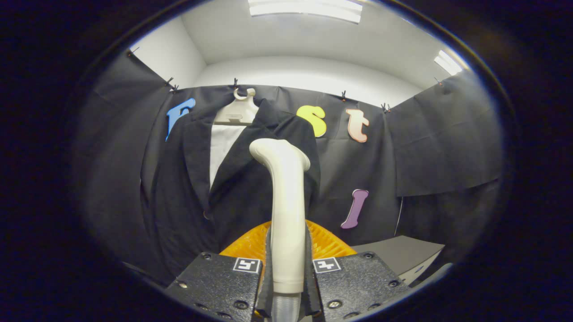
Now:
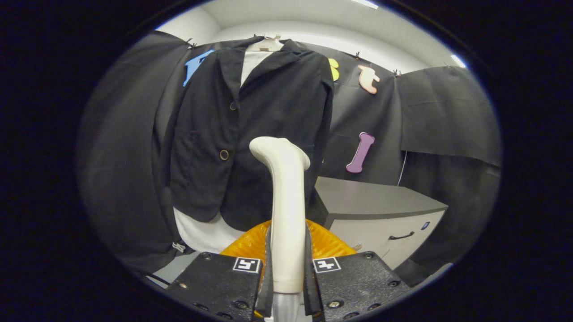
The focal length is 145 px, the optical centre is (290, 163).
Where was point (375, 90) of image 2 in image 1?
[365, 137]
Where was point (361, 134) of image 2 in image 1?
[355, 192]
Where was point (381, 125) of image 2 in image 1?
[374, 173]
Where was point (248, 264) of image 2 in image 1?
on the gripper
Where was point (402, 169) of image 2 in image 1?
[398, 217]
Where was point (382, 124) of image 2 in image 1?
[376, 172]
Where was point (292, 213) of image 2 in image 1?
moved
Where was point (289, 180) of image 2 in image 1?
moved
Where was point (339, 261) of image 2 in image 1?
on the gripper
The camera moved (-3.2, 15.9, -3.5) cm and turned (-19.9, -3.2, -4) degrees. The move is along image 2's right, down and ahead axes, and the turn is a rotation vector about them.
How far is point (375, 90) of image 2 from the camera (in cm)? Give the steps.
In image 1: (365, 137)
Lens distortion: too large to triangulate
Estimated depth ≈ 77.5 cm
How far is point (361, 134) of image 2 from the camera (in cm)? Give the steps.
In image 1: (355, 192)
Lens distortion: too large to triangulate
Estimated depth ≈ 85.4 cm
